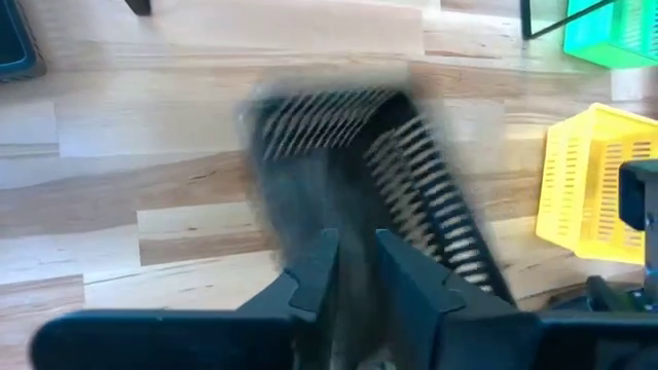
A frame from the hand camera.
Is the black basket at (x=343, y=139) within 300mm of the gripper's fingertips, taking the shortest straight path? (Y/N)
Y
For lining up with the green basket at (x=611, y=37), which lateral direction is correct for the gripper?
right
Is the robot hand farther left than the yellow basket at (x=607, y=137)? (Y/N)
Y
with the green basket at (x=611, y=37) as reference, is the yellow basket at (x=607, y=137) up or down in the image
down
